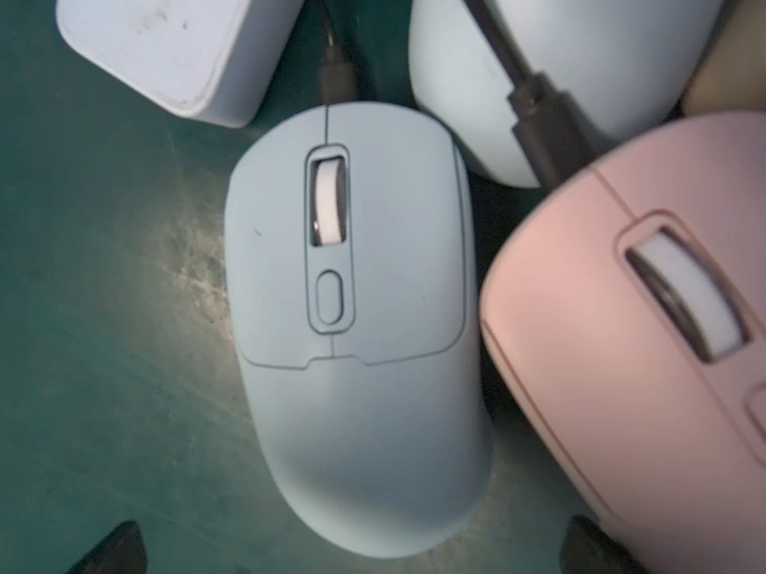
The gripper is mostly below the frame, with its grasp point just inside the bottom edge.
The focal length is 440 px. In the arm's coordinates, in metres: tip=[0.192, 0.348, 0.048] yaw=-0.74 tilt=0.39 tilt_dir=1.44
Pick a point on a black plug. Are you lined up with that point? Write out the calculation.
Black plug: at (336, 74)
Spot straight below the gripper: (347, 550)
Gap right in the picture: about -0.008 m
Gap up in the picture: about 0.101 m
Picture right, in the arm's axes = (cos(yaw), sin(yaw)) = (cos(-0.74), sin(-0.74)) = (0.738, -0.674)
Picture up, in the arm's axes = (-sin(yaw), cos(yaw)) = (0.674, 0.738)
Move = gap right * picture right + gap up * picture up = -0.008 * (0.738, -0.674) + 0.101 * (0.674, 0.738) = (0.062, 0.080) m
New position = tip + move = (0.192, 0.348) + (0.062, 0.080) = (0.254, 0.428) m
Length of the move = sqrt(0.062^2 + 0.080^2) = 0.101 m
Lined up (within 0.02 m)? 0.101 >= 0.02, so no
